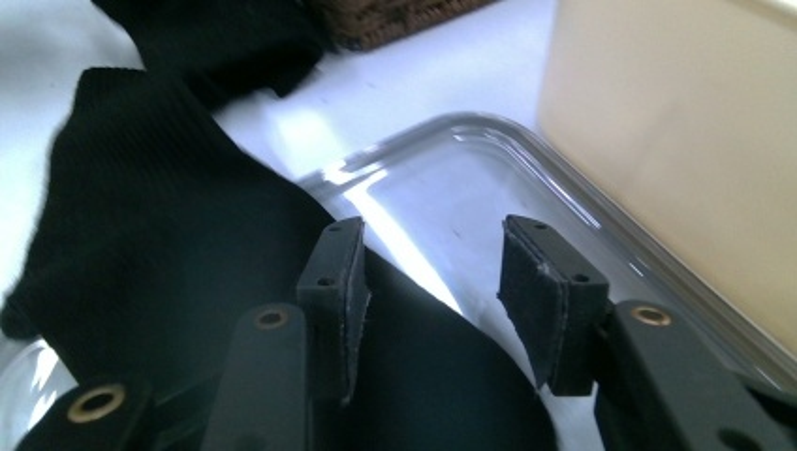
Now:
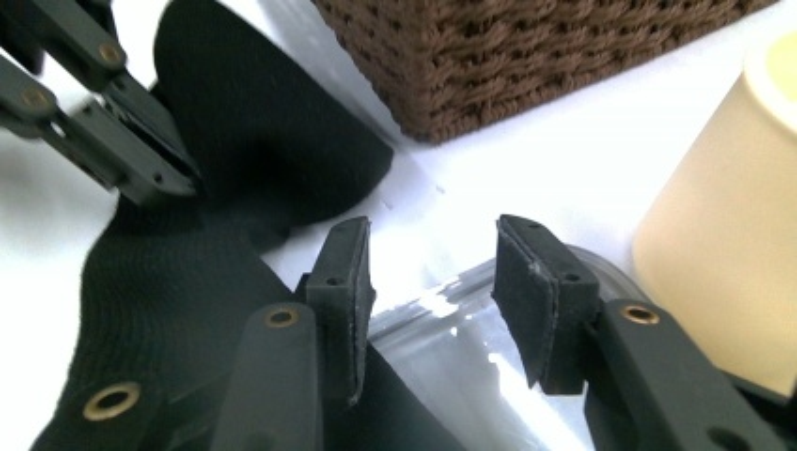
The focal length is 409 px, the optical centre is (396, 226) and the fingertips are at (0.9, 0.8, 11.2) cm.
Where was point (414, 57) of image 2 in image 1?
out of view
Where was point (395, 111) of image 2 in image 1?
[328, 21]
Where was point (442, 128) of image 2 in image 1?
[371, 32]
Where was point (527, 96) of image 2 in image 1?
[448, 4]
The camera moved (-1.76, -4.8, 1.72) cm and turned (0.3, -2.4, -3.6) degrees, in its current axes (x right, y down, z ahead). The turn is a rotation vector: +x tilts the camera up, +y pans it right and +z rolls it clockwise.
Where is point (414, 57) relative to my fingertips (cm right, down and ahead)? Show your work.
Match in image 1: out of view, so can't triangulate
Estimated depth ≈ 14.6 cm
Right of the camera = (x - centre x) · depth / focal length = (414 - 396) · 14.6 / 409 = 0.6 cm
Down from the camera = (y - centre y) · depth / focal length = (57 - 226) · 14.6 / 409 = -6.0 cm
Offset = (right, down, depth) - fingertips = (0.6, -6.0, 14.6) - (0.9, 0.8, 11.2) = (-0.3, -6.8, 3.4) cm
Between the fingers? no
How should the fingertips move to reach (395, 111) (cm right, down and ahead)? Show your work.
Match in image 1: (328, 21)
Lens distortion: small
With the camera's turn undone = (328, 21) rotated by (-0.3, 2.4, 3.6) degrees = (358, 21)
Shift in y = 21 - 111 = -90 px
Pixels from centre = 21 - 226 = -205 px
Depth = (focal length · move down - pixels from centre · move ahead) / shift = (409 · (-4.8) - (-205) · 1.72) / (-90) = (-1963.2 - (-352.6)) / (-90) = -1610.6 / (-90) = 17.9 cm
Right of the camera = (x - centre x) · depth / focal length = (395 - 396) · 17.9 / 409 = 0.0 cm
Down from the camera = (y - centre y) · depth / focal length = (111 - 226) · 17.9 / 409 = -5.0 cm
Offset = (right, down, depth) - fingertips = (0.0, -5.0, 17.9) - (0.9, 0.8, 11.2) = (-0.9, -5.8, 6.7) cm
Between the fingers? no
